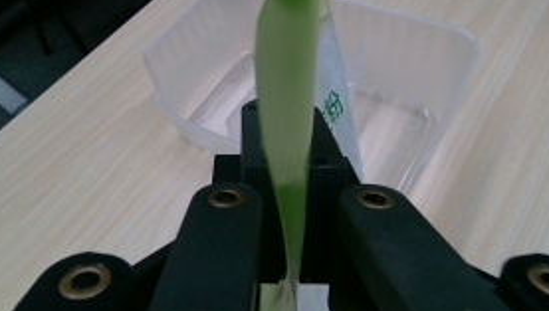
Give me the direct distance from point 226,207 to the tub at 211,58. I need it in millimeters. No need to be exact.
367 mm.

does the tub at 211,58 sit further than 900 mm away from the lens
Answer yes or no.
No.

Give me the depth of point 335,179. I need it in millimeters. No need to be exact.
86 mm.

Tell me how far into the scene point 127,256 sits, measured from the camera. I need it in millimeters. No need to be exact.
346 mm.

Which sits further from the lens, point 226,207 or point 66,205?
Point 66,205.

